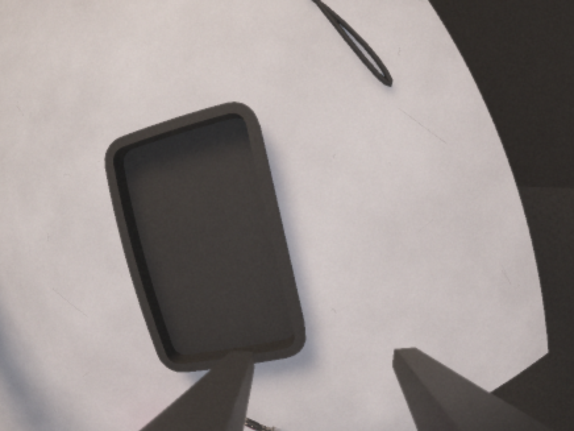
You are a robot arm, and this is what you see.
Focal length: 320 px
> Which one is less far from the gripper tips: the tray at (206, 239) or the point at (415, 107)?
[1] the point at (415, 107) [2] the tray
2
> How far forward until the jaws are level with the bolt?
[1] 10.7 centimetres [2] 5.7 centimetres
2
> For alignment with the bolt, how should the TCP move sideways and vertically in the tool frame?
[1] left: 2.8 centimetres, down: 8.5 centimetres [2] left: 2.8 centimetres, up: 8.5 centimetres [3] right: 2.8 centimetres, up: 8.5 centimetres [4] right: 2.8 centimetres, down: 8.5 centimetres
1
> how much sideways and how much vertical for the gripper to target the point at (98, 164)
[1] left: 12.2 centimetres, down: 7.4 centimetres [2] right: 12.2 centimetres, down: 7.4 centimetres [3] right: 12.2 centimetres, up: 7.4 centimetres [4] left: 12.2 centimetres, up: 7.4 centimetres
4
